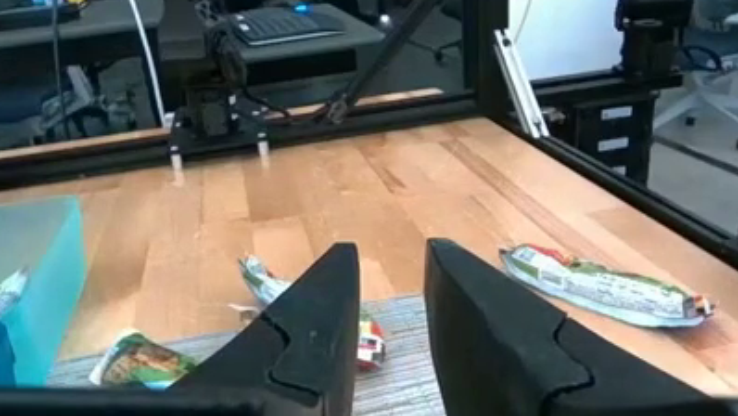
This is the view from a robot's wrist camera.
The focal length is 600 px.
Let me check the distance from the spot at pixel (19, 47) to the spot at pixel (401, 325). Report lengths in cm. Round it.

87 cm

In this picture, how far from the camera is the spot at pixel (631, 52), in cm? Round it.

86 cm

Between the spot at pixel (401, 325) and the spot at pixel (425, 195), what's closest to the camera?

the spot at pixel (401, 325)

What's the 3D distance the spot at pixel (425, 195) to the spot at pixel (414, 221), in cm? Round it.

6 cm

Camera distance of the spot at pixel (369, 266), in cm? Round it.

48 cm

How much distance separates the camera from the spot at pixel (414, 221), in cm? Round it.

55 cm

